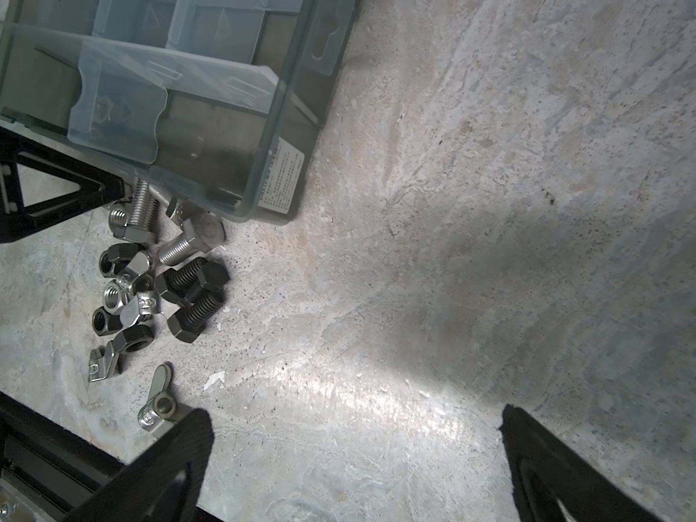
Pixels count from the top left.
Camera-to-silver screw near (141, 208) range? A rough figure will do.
226 mm.
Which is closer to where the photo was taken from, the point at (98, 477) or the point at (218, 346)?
The point at (218, 346).
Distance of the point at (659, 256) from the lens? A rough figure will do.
123 mm.
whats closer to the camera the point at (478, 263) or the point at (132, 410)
The point at (478, 263).
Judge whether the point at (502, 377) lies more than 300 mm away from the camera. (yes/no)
No.
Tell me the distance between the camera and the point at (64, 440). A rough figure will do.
268 mm.
